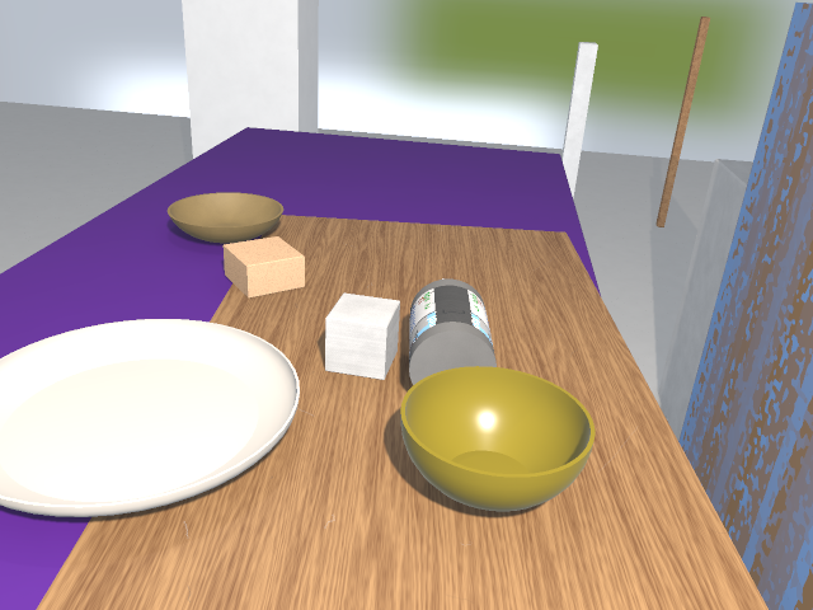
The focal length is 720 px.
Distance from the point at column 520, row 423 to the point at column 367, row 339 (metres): 0.142
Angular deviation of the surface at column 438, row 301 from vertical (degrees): 70
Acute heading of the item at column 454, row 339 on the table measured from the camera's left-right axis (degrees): 89
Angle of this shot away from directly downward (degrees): 65
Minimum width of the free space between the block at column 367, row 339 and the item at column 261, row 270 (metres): 0.124
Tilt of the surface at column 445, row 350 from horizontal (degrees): 90
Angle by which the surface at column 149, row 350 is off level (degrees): 22
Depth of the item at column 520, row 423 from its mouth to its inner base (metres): 0.049
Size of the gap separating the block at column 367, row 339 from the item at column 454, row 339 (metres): 0.009
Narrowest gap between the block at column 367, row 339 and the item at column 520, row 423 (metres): 0.081
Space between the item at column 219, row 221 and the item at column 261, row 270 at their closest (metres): 0.050
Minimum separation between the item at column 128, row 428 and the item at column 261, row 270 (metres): 0.102
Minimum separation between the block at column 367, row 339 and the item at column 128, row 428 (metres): 0.036
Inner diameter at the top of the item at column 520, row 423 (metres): 0.116
